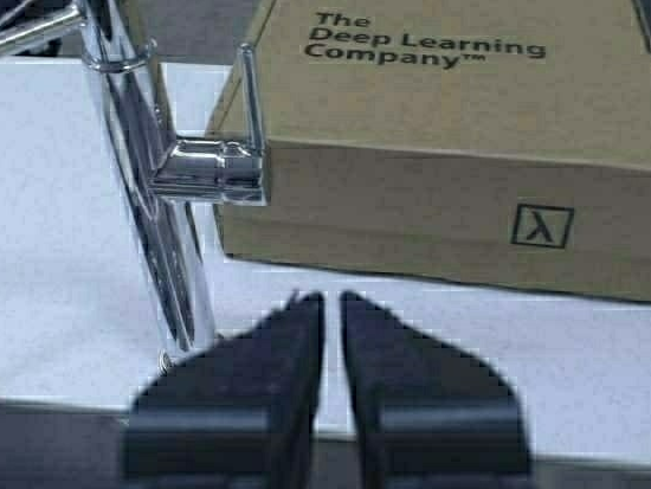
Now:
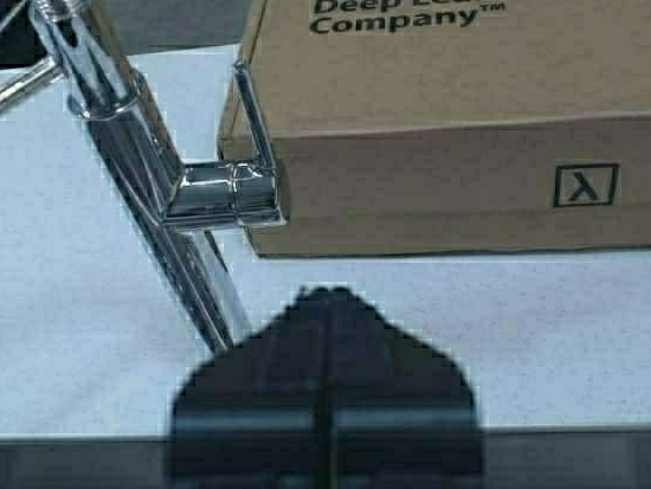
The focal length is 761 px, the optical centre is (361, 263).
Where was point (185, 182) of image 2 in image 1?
[176, 152]
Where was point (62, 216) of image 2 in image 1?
[37, 193]
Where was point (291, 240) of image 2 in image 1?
[260, 242]
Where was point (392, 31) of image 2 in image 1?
[380, 64]
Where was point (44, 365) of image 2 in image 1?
out of view
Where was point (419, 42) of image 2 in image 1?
[403, 76]
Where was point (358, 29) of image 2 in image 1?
[348, 57]
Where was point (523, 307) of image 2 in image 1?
[471, 334]
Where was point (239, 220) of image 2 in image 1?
[222, 195]
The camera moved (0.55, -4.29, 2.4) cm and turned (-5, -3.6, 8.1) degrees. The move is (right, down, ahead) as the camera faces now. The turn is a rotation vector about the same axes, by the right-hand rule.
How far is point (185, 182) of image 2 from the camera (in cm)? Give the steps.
Same point in image 1: (176, 152)
Lens distortion: small
Corrected for the turn = (176, 152) rotated by (5, 3.6, -8.1) degrees = (205, 109)
Shift in y = 109 - 182 = -73 px
Pixels from centre = 109 - 263 = -154 px
Depth = (focal length × move down - pixels from centre × move ahead) / shift = (761 × (-4.29) - (-154) × 2.4) / (-73) = (-3264.69 - (-369.6)) / (-73) = -2895.09 / (-73) = 39.7 cm
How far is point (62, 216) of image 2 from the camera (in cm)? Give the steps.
Same point in image 1: (37, 193)
Lens distortion: small
Corrected for the turn = (37, 193) rotated by (5, 3.6, -8.1) degrees = (78, 171)
Shift in y = 171 - 216 = -45 px
Pixels from centre = 171 - 263 = -92 px
Depth = (focal length × move down - pixels from centre × move ahead) / shift = (761 × (-4.29) - (-92) × 2.4) / (-45) = (-3264.69 - (-220.8)) / (-45) = -3043.89 / (-45) = 67.6 cm
